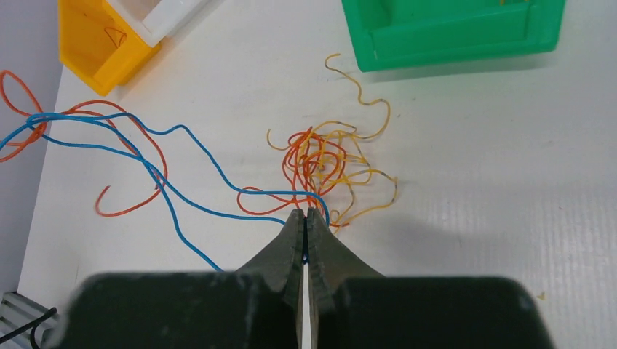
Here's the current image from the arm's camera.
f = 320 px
- Using depth, how far is the surface at column 68, row 279 from the surface at column 400, row 184 (millimetres)? Answer in JSON.
- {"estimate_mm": 527}
- What's the as-the-crow-flies distance from the surface at column 44, row 302 to the surface at column 233, row 188 (millimetres)? Answer in JSON.
- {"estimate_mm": 447}
- does the camera sit more than 100 millimetres from the surface at column 400, row 184
Answer in JSON.
- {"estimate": true}
- How far away does the surface at column 201, row 206 sit from the point where this was shot (millimetres)? Answer in JSON.
- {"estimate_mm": 346}
- How much larger is the depth of the surface at column 181, row 24 than that of the surface at column 233, row 188 (millimetres)? Answer in JSON.
- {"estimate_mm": 96}
- The surface at column 68, row 279: more than 1000 millimetres from the lens or not? Answer in JSON.
- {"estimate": false}
- What distance separates the surface at column 44, row 302 from the camera (millimetres)? Answer in JSON.
- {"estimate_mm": 513}
- the surface at column 433, row 22 further than 100 millimetres from cam
Answer in JSON.
- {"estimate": true}
